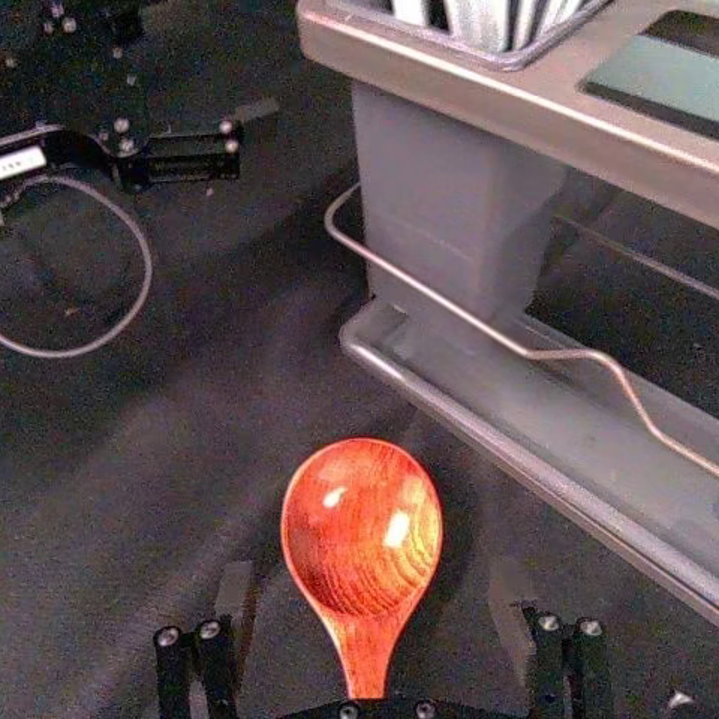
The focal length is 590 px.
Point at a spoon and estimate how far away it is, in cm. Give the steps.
Location: (361, 532)
Opposite edges: (304, 595), (441, 530)
Apparent size = √((441 − 304)² + (595 − 530)²) = 152 px
Physical size ≈ 5.5 cm
Depth = focal length × physical size ÷ apparent size = 590 × 5.5 ÷ 152 = 21.3 cm
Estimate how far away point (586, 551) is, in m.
0.228
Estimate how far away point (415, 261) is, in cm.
21.7
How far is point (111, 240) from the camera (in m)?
0.359
